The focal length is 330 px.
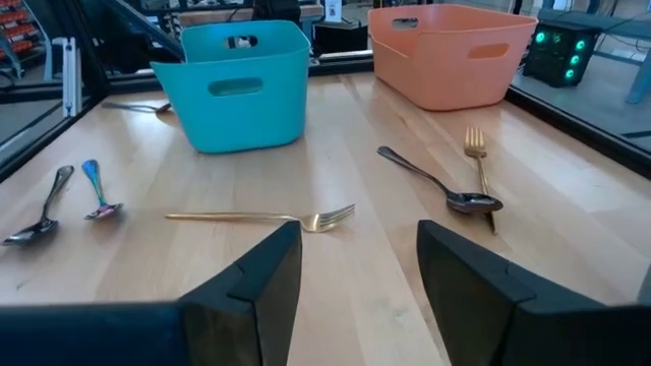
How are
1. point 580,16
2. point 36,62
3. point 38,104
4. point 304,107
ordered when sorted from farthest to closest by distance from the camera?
point 36,62, point 580,16, point 38,104, point 304,107

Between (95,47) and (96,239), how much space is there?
0.509 metres

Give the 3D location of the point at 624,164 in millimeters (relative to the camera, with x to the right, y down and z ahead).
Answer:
(331, -21, 363)

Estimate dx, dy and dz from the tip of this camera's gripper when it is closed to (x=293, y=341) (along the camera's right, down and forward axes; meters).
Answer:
(-0.031, 0.082, 0.100)

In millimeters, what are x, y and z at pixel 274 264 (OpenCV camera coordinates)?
(-11, 18, 73)

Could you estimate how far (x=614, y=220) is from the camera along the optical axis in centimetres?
29.0

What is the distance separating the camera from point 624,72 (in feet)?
9.808

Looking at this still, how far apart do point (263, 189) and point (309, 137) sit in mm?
129

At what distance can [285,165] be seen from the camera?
395 mm

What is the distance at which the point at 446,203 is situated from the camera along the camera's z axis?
0.320 meters

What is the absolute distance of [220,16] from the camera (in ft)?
6.373

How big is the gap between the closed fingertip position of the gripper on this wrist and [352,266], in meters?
0.157

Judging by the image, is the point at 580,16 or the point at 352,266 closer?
the point at 352,266

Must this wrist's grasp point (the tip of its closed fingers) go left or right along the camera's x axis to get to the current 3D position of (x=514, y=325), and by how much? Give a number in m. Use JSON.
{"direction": "right", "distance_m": 0.024}

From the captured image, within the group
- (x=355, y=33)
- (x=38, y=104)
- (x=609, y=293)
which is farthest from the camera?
(x=355, y=33)

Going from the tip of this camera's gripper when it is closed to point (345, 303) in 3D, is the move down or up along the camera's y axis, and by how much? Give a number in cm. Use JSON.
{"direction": "down", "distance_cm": 6.6}

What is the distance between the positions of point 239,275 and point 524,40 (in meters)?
0.528

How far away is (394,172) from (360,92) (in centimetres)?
27.6

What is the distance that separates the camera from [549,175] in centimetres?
35.2

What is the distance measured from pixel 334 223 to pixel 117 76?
2.112 ft

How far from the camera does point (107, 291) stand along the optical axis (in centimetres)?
24.9

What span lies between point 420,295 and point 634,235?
0.649 ft

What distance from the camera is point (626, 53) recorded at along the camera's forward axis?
9.846 ft

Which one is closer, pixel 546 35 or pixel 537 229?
pixel 537 229

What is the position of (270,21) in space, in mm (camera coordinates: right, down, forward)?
(-96, -278, 565)

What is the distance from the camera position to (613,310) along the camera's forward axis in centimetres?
4.2

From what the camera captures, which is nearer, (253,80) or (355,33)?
(253,80)
